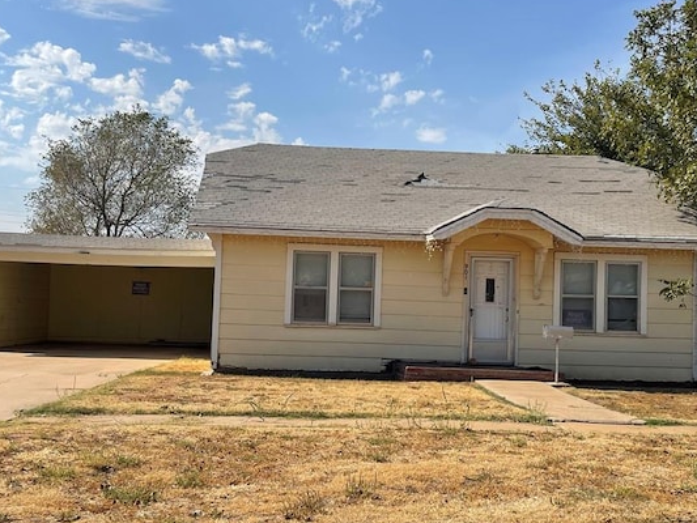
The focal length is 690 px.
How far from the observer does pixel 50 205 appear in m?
33.7

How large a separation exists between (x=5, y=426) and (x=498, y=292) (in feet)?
29.6

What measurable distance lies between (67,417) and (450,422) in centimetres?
426

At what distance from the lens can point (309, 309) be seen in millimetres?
13193

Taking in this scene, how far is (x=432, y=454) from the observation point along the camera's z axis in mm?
6218

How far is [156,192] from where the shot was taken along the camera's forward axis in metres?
34.2

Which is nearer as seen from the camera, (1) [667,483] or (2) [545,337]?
(1) [667,483]

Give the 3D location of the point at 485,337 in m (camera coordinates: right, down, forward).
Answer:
(2.65, 1.47, 13.27)

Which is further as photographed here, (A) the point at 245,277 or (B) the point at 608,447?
(A) the point at 245,277

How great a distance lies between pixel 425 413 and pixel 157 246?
34.9 feet

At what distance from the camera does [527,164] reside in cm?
1676

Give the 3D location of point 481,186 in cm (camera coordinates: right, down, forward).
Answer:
(293, -165, 1519)

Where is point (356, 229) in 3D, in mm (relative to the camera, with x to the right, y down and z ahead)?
(146, -589, 12770)

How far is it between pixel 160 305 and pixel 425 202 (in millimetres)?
10453

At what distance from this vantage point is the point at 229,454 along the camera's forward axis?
6.07 metres

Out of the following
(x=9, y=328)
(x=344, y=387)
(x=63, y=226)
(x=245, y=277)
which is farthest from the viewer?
(x=63, y=226)

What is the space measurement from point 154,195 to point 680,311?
2676cm

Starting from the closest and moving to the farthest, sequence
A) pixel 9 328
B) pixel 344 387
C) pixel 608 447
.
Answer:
1. pixel 608 447
2. pixel 344 387
3. pixel 9 328

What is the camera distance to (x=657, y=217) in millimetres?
13823

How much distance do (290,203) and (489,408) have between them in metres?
6.48

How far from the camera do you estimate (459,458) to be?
6080 millimetres

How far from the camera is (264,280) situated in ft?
42.8

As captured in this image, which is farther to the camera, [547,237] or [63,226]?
[63,226]
